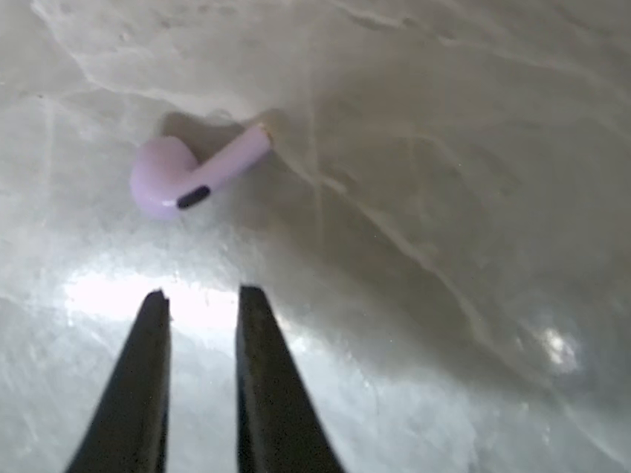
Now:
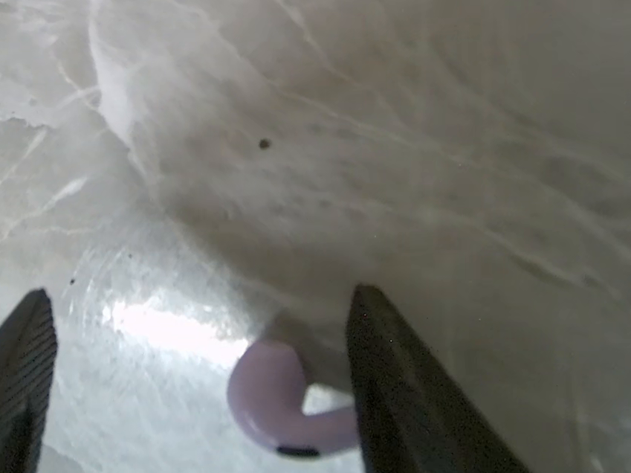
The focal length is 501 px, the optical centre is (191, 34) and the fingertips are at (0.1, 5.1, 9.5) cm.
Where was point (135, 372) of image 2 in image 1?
[55, 201]
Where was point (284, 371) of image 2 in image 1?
[177, 156]
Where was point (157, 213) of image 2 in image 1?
[62, 52]
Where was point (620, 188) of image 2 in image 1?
out of view
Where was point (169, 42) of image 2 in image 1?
out of view
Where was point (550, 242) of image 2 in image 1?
out of view
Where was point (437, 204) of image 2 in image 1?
out of view
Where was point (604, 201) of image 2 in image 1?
out of view
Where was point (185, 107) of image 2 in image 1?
out of view
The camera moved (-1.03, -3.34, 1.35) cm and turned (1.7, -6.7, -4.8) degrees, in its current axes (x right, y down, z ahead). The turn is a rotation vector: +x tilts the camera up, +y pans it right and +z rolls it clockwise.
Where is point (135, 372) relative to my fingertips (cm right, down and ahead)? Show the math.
Same point in image 1: (55, 201)
Lens distortion: small
With the camera's turn undone = (55, 201) rotated by (-1.7, 6.7, 4.8) degrees = (101, 204)
Disparity in y = 204 - 372 = -168 px
Pixels from centre = 204 - 34 = 170 px
Depth = (focal length × move down - pixels from centre × move ahead) / disparity = (501 × (-3.34) - 170 × 1.35) / (-168) = (-1673.34 - 229.5) / (-168) = -1902.84 / (-168) = 11.3 cm
Right of the camera ≈ -1.3 cm
Down from the camera ≈ 7.1 cm
From the fingertips = (right, down, depth) - fingertips = (-1.3, 7.1, 11.3) - (0.1, 5.1, 9.5) = (-1.4, 2.0, 1.8) cm
Between the fingers? no
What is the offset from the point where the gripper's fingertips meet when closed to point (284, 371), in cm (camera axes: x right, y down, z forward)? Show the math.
Same point in image 1: (177, 156)
Lens distortion: small
With the camera's turn undone = (177, 156) rotated by (-1.7, 6.7, 4.8) degrees = (225, 173)
Disparity in y = 173 - 371 = -198 px
Pixels from centre = 173 - 34 = 139 px
Depth = (focal length × move down - pixels from centre × move ahead) / disparity = (501 × (-3.34) - 139 × 1.35) / (-198) = (-1673.34 - 187.65) / (-198) = -1860.99 / (-198) = 9.4 cm
Right of the camera ≈ 1.7 cm
Down from the camera ≈ 5.9 cm
From the fingertips = (right, down, depth) - fingertips = (1.7, 5.9, 9.4) - (0.1, 5.1, 9.5) = (1.6, 0.8, -0.1) cm
Between the fingers? yes
